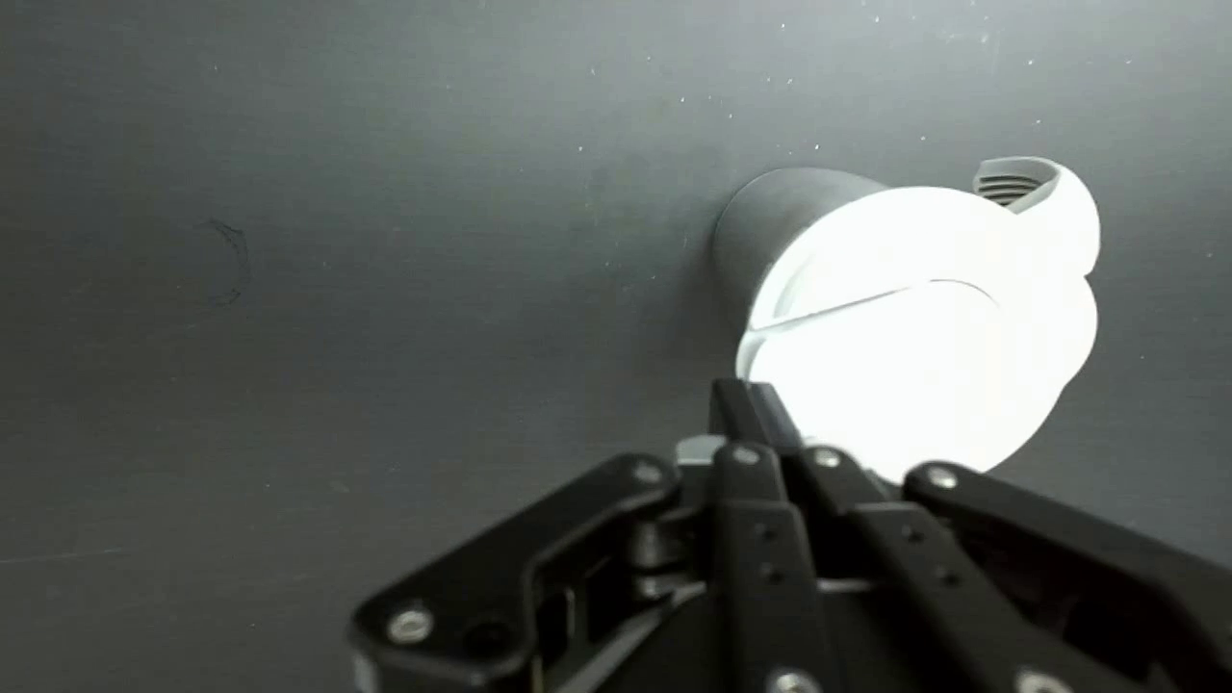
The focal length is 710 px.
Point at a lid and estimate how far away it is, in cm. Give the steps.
Location: (924, 347)
Opposite edges: (742, 331), (1097, 312)
Size in the image = sqrt((1097 - 742)^2 + (331 - 312)^2) = 356 px
Actual size: about 9.3 cm
Distance = focal length * actual size / size in the image = 710 * 9.3 / 356 = 18.5 cm
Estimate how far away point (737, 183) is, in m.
0.42
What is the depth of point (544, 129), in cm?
42.1
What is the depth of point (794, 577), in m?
0.09
